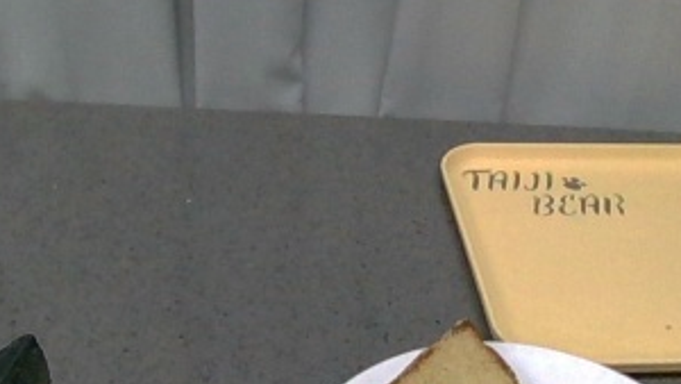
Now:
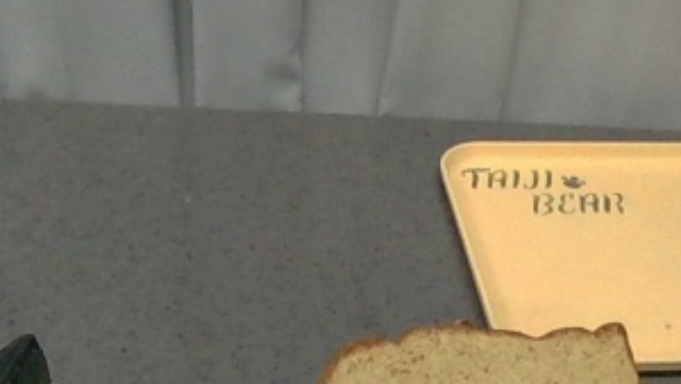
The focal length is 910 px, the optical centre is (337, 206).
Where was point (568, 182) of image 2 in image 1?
[569, 184]
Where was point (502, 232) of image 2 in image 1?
[503, 234]
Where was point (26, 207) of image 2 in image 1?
[27, 208]
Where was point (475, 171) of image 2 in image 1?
[476, 172]
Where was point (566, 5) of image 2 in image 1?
[567, 7]
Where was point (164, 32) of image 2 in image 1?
[165, 33]
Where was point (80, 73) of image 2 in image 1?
[81, 74]
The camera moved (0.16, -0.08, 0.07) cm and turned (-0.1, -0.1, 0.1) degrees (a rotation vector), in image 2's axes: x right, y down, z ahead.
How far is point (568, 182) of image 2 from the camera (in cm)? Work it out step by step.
Match in image 1: (569, 184)
Lens distortion: small
With the camera's turn undone = (569, 184) rotated by (0.1, 0.1, -0.1) degrees = (571, 182)
Shift in x = 571 − 568 = 3 px, too small to triangulate
Depth ≈ 65.3 cm
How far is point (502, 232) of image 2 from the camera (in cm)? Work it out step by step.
Match in image 1: (503, 234)
Lens distortion: small
With the camera's turn undone = (503, 234) rotated by (0.1, 0.1, -0.1) degrees = (505, 232)
Shift in x = 505 − 502 = 3 px, too small to triangulate
Depth ≈ 59.4 cm
